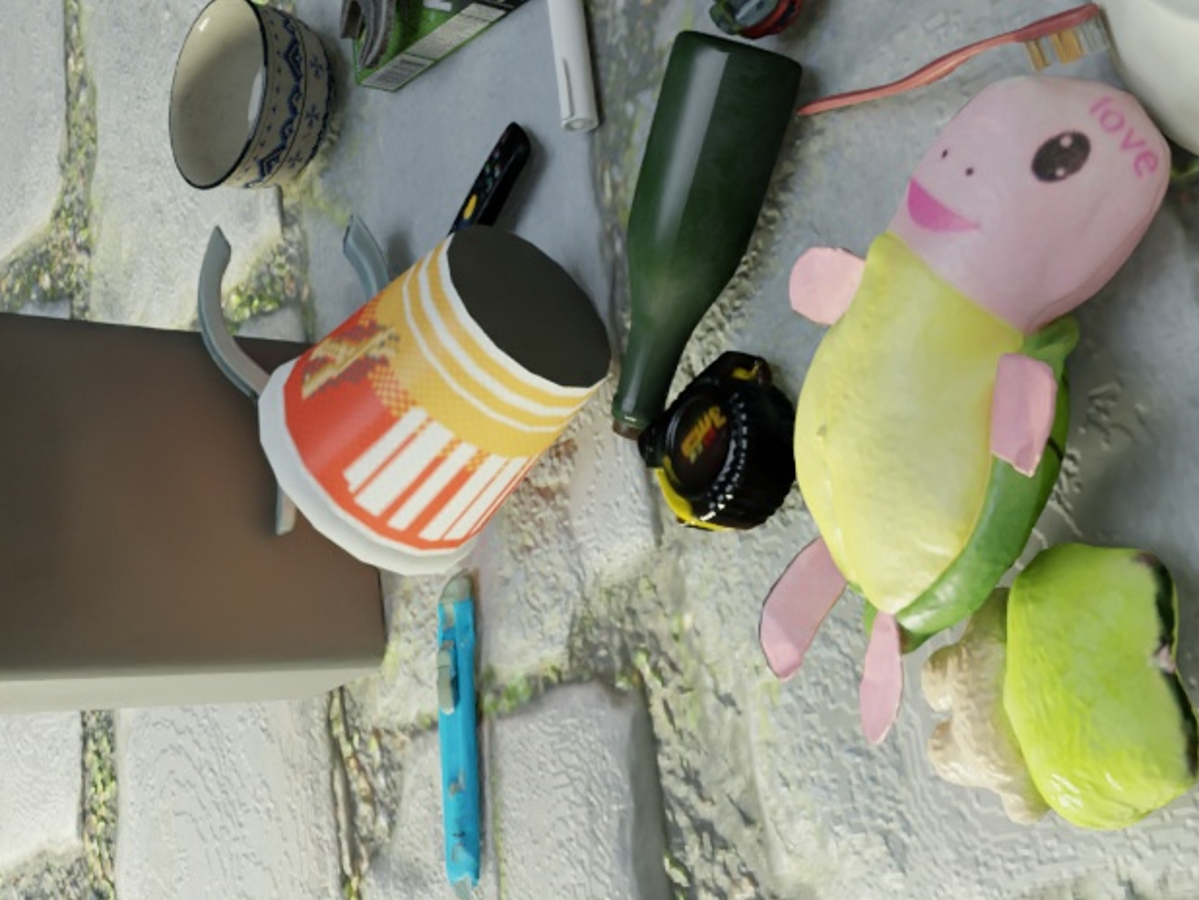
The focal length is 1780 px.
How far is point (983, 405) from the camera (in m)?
0.57
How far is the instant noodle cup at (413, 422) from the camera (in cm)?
81.6
